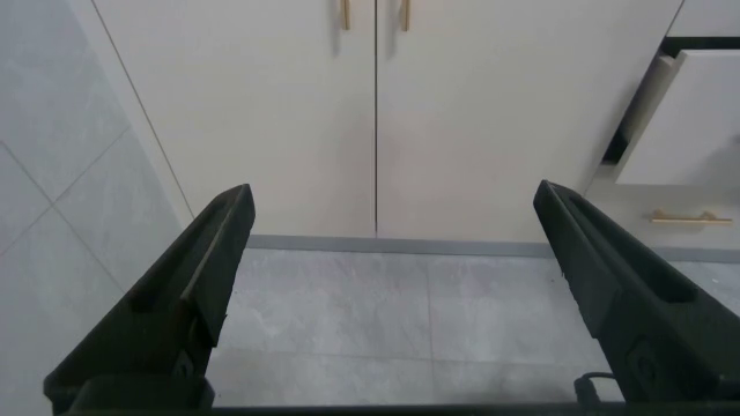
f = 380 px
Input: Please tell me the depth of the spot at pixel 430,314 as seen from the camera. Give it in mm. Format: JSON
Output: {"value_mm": 834}
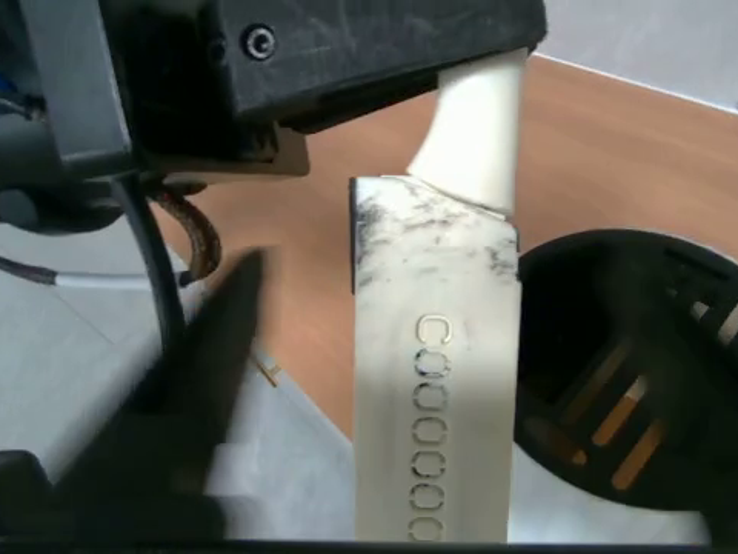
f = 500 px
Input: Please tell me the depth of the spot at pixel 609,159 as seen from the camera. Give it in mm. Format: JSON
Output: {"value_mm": 585}
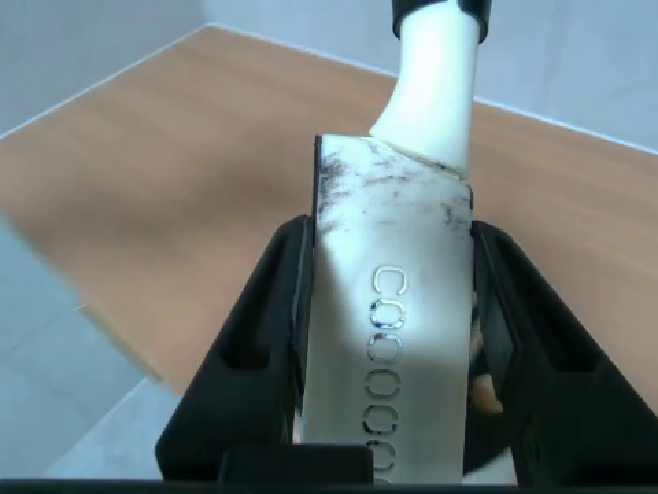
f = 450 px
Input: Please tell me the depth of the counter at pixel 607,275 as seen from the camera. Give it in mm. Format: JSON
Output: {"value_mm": 464}
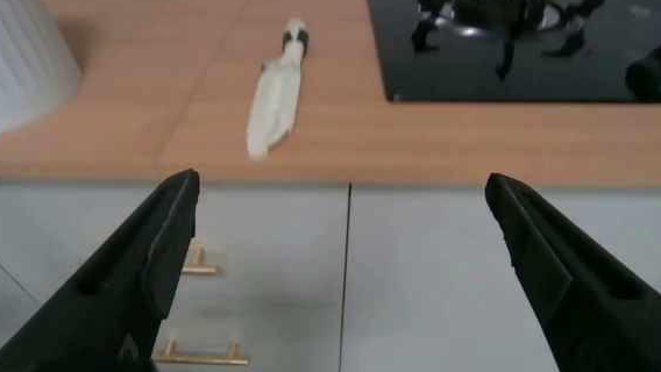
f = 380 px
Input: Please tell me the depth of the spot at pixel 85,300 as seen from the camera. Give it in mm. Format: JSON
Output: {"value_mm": 72}
